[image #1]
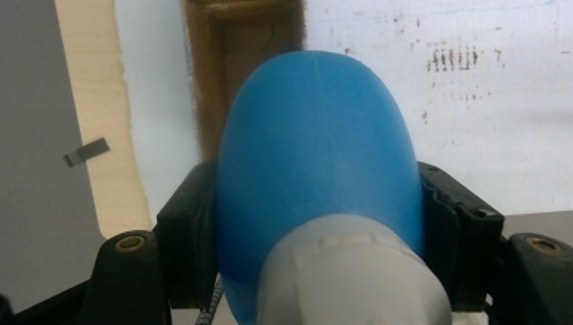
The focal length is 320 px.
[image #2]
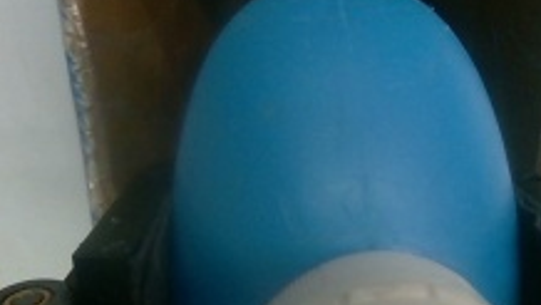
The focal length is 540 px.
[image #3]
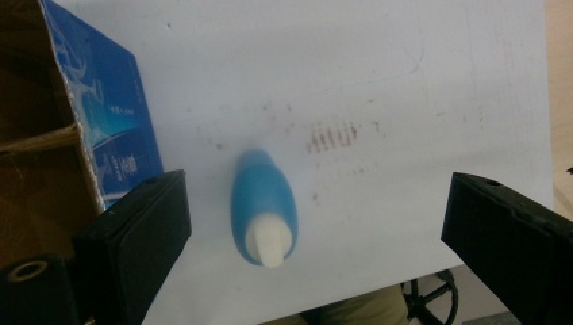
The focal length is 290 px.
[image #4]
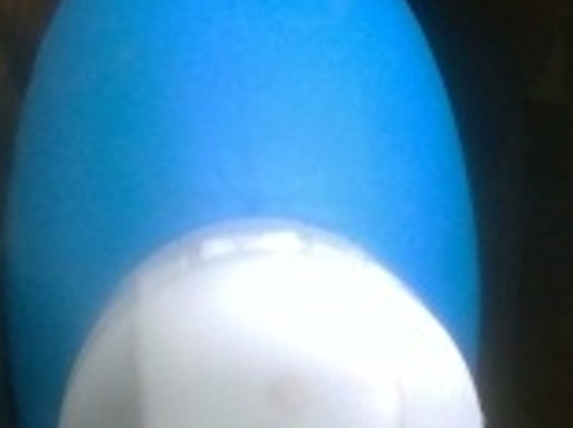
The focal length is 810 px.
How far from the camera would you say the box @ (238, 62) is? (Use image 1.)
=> The estimated depth of the box @ (238, 62) from the camera is 43.4 cm.
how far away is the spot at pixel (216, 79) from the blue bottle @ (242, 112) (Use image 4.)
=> The blue bottle @ (242, 112) and the spot at pixel (216, 79) are 0.5 cm apart.
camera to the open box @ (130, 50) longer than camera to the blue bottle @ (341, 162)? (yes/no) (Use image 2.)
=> Yes
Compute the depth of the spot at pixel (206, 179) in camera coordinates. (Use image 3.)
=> The z-distance from the camera to the spot at pixel (206, 179) is 38.0 cm.
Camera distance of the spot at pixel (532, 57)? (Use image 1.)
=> The distance from the camera to the spot at pixel (532, 57) is 45.2 cm.
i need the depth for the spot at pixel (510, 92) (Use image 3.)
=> The z-distance from the camera to the spot at pixel (510, 92) is 43.1 cm.
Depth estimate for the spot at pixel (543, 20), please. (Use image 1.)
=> The spot at pixel (543, 20) appears at a camera distance of 44.2 cm.
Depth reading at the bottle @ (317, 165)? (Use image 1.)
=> The bottle @ (317, 165) is at a depth of 7.5 cm.
